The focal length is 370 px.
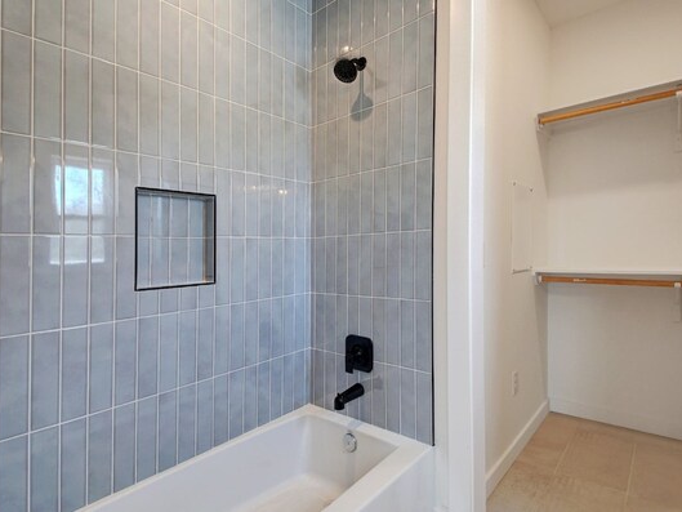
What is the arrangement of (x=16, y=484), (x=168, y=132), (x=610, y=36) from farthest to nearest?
(x=610, y=36), (x=168, y=132), (x=16, y=484)

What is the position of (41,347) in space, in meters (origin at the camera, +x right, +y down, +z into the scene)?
(-0.86, 0.26, 1.00)

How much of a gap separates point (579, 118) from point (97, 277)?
311 centimetres

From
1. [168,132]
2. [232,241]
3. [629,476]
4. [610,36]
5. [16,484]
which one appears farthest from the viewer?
[610,36]

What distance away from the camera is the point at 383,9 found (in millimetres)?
1614

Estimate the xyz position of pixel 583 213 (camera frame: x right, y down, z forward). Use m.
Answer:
(1.71, -0.30, 2.72)

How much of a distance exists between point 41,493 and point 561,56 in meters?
3.74

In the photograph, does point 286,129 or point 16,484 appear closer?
point 16,484

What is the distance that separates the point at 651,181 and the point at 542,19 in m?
1.32

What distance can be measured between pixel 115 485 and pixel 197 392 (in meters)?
0.37

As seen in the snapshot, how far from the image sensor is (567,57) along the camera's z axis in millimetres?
2774

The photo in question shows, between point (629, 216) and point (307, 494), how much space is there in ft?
8.63

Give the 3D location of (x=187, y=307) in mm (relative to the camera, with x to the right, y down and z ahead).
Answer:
(-586, 196, 1357)

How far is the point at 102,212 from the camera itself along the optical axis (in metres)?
1.13

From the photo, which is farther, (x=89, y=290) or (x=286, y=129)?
(x=286, y=129)

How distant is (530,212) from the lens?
2505mm

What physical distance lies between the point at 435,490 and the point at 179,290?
128 centimetres

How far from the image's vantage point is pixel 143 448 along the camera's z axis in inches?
48.6

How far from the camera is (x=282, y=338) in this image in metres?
1.73

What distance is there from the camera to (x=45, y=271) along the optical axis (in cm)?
101

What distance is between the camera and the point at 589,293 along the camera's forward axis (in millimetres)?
2710

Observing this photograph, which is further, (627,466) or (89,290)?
(627,466)

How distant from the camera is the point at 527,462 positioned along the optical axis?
215cm
